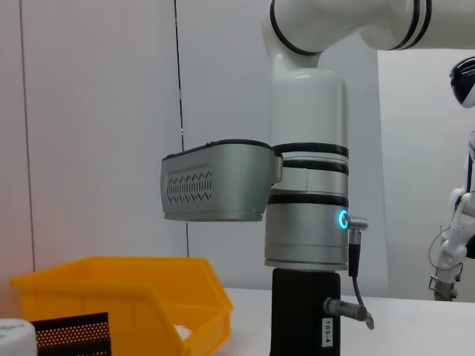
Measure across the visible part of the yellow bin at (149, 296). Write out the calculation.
Actual size ≈ 24.3 cm
Edges: (21, 306), (231, 306)
Size in pixels = 231 - 21 = 210 px
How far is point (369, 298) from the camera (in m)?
0.790
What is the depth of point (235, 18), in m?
0.920
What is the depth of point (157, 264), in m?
0.595
